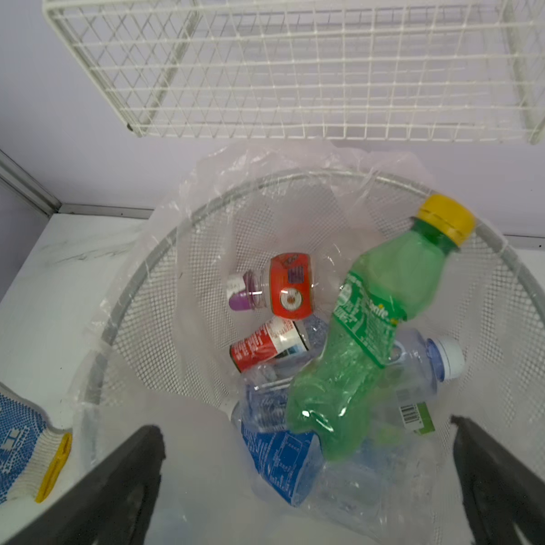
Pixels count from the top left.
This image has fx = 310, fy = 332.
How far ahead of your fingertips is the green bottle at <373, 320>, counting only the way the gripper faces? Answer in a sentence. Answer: Ignoring sideways offset, the green bottle at <373, 320> is ahead of the fingertips along the gripper's axis by 86 mm.
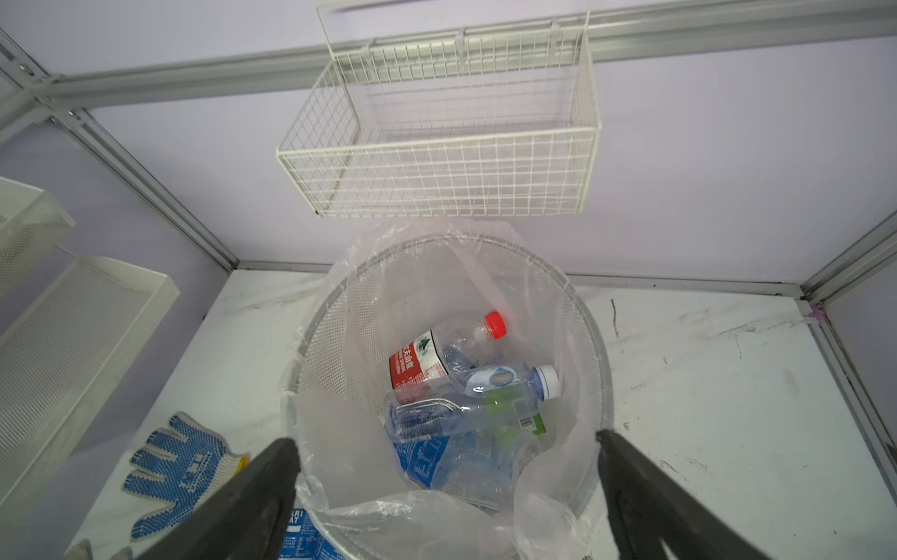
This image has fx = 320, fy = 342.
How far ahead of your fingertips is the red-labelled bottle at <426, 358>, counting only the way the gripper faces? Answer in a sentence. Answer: Ignoring sideways offset, the red-labelled bottle at <426, 358> is ahead of the fingertips along the gripper's axis by 231 mm.
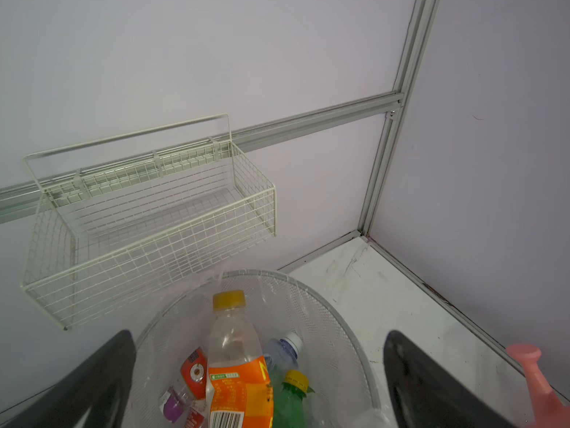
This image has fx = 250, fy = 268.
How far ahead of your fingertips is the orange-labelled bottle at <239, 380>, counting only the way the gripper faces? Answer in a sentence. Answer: Ignoring sideways offset, the orange-labelled bottle at <239, 380> is ahead of the fingertips along the gripper's axis by 113 mm.
